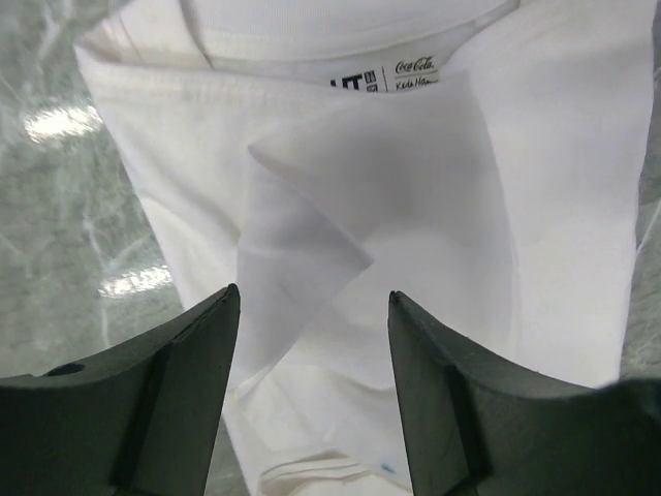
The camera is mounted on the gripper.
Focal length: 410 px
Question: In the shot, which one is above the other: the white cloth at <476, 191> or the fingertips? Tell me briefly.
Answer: In the shot, the white cloth at <476, 191> is above the fingertips.

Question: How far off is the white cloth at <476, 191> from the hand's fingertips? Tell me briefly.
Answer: It measures 110mm.

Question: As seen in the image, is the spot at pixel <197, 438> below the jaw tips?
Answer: Yes.

